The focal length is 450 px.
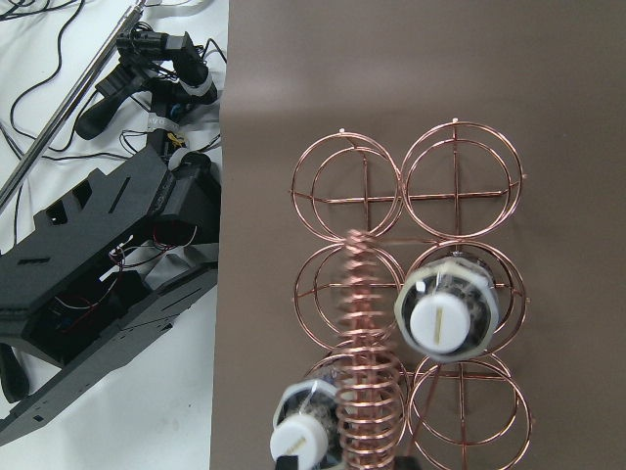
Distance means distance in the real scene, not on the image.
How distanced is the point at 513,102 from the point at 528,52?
0.048 m

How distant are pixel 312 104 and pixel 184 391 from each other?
424mm

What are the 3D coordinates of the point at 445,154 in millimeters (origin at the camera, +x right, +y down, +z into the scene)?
(129, -82, 445)

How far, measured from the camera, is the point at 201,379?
62.5cm

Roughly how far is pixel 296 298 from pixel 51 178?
0.463 m

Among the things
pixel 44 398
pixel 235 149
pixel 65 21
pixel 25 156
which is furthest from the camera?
pixel 65 21

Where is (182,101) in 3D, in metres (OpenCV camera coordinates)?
(-0.174, -0.181, 0.605)

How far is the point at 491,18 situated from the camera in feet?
1.426

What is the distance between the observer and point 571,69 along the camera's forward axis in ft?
1.365

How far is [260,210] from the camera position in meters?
0.496

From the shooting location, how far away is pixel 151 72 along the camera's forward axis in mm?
574

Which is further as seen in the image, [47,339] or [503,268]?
[47,339]

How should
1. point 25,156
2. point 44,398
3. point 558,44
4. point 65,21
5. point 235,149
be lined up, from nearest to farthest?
1. point 558,44
2. point 235,149
3. point 44,398
4. point 25,156
5. point 65,21

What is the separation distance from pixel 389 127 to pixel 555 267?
0.205 metres

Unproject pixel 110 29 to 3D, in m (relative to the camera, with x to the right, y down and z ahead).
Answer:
(-0.302, -0.308, 0.674)

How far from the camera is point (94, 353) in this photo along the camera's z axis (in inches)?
19.84

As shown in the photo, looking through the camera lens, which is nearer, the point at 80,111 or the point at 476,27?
the point at 476,27

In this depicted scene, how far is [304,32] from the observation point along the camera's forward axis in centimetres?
48.5

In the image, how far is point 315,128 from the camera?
0.481 meters

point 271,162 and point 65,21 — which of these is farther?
point 65,21

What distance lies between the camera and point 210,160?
619 millimetres

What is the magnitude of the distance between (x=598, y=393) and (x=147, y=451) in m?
0.570

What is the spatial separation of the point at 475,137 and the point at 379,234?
0.430ft
